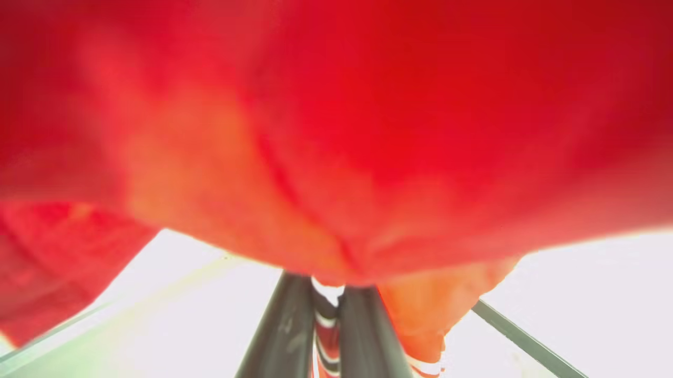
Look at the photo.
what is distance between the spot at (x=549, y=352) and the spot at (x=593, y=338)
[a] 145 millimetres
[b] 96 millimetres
b
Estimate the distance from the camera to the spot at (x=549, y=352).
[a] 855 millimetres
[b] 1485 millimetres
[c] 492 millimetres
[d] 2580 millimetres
c
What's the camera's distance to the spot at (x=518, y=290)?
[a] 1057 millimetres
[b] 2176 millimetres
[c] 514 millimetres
c
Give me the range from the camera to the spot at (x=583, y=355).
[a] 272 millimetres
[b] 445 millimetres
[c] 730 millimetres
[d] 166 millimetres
b
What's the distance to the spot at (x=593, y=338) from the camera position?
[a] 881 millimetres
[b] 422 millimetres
b
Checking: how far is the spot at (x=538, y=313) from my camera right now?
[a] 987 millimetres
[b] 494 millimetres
b
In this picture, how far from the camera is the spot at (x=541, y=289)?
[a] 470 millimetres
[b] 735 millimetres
a
